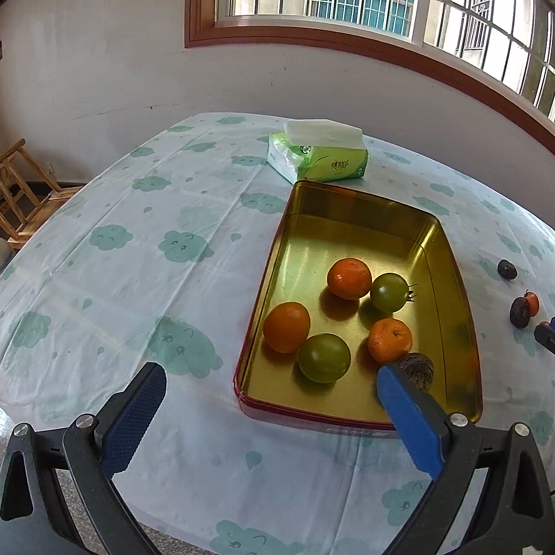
**Question:** What gripper opening do I need for the green tomato at 324,357?
[A] 3.6 centimetres
[B] 1.9 centimetres
**Answer:** A

**Question:** Distance of the orange at 288,322 relative to the green tomato at 324,357?
[A] 3.6 centimetres
[B] 2.2 centimetres
**Answer:** A

